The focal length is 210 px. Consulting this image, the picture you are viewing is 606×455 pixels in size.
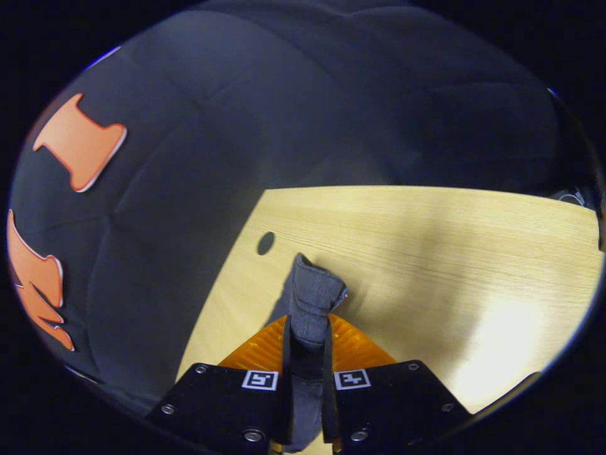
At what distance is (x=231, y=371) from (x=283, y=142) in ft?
1.24

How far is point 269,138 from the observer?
328 mm

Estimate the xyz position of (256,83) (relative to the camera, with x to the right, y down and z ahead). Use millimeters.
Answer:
(-81, -287, 262)

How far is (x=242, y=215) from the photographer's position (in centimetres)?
35.4

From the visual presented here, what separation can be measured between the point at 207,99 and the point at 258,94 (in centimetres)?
9.1

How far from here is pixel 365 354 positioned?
79 mm

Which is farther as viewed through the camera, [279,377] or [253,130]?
[253,130]

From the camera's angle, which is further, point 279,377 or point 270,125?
point 270,125

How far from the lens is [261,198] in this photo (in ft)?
1.21

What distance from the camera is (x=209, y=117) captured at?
0.26 metres

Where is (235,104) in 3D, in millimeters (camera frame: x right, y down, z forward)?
(-113, -237, 269)

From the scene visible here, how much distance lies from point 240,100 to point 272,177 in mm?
178

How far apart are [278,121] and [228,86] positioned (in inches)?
4.79

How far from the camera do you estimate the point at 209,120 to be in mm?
258

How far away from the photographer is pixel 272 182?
1.221 feet

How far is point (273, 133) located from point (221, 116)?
0.10 m

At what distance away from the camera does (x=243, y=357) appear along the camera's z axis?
0.260 ft

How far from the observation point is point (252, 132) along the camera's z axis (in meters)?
0.31

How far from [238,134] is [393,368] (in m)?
0.37

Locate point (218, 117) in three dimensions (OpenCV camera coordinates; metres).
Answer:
(-0.138, -0.205, 0.264)
